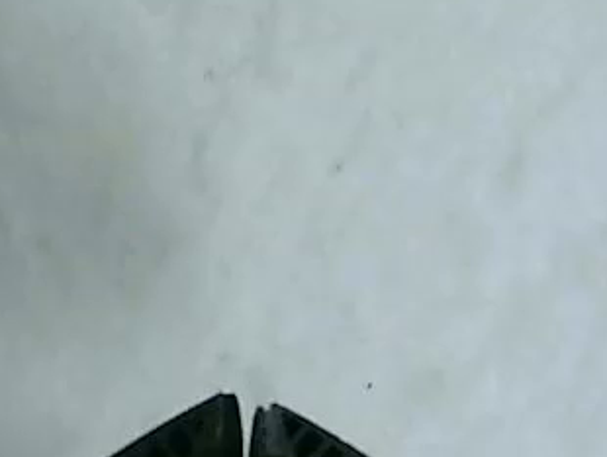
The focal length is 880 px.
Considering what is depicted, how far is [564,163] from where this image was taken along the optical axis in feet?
0.608

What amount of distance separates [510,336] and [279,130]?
6.3 centimetres

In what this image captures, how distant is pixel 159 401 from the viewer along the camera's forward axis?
6.59 inches

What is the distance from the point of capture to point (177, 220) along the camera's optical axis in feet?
0.561

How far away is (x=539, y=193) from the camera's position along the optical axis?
7.24 inches

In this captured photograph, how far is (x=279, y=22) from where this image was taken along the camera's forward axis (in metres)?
0.177

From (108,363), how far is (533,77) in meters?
0.103

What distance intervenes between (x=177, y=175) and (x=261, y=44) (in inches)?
1.20

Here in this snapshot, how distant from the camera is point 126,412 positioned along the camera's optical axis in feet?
0.545

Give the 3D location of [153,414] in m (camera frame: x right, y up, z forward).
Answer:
(-0.029, -0.036, 0.167)

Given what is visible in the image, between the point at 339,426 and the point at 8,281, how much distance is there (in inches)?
2.73

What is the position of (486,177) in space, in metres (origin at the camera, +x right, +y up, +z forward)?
(0.037, 0.010, 0.182)

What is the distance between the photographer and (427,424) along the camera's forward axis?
0.578 ft

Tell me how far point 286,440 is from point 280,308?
0.047m

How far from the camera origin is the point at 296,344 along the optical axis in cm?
17.3

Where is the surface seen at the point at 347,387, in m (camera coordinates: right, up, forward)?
(0.009, -0.032, 0.174)

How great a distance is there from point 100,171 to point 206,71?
0.028m

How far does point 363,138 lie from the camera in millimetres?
179
